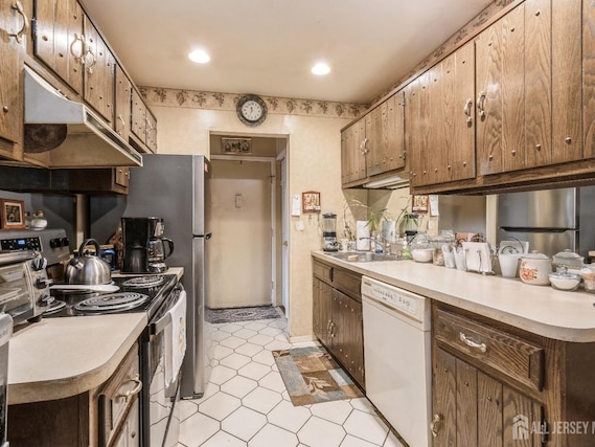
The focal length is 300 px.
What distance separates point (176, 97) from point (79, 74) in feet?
5.12

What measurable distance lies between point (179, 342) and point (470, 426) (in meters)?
1.33

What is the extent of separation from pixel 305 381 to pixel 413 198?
1792mm

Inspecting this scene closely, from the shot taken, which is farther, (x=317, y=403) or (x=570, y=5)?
(x=317, y=403)

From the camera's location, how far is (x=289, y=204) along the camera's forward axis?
3.21 metres

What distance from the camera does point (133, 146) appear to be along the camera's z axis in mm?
2339

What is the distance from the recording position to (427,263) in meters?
2.29

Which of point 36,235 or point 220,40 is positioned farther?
point 220,40

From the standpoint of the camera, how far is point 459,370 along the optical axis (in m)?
1.30

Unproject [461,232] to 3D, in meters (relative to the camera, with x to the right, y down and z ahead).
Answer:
(1.13, 0.06, 2.13)

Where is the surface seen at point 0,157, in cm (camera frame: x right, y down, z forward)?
(-100, -22, 100)

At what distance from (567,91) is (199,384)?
2.56 meters

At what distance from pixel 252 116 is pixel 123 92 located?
1.26 m

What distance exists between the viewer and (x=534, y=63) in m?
1.31

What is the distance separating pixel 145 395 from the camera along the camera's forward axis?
1.09 metres

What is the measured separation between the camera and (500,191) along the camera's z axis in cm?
184

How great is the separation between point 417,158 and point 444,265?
742 mm

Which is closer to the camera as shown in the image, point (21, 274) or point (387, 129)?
point (21, 274)

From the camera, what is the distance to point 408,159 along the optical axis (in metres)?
2.22

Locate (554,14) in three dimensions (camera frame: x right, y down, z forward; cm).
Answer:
(102, -83, 124)

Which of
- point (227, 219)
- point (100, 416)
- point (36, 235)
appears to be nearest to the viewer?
point (100, 416)

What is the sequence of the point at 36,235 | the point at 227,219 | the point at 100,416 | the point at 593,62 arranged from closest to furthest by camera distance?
the point at 100,416, the point at 593,62, the point at 36,235, the point at 227,219

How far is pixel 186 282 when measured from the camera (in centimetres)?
220
